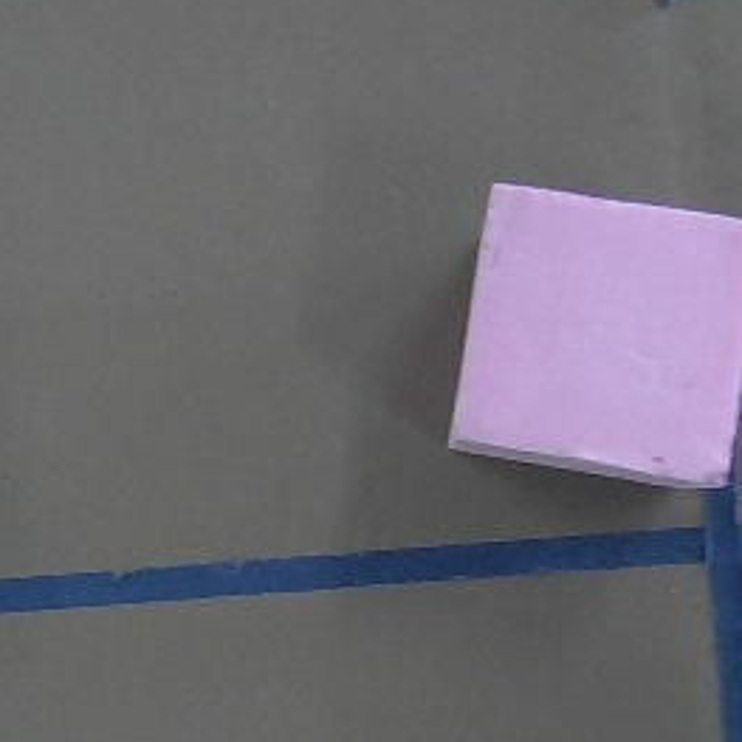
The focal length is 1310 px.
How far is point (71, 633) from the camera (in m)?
0.370
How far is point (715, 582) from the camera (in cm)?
35.5
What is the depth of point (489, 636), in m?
0.360
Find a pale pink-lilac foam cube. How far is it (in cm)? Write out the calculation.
Location: (610, 306)
Endpoints: (588, 470), (629, 205)
Size in the image = √((629 − 588)² + (470 − 205)²) = 268 px
Real size ≈ 6.0 cm
Distance from the camera = focal length × real size / size in the image = 1310 × 6.0 / 268 = 29.3 cm
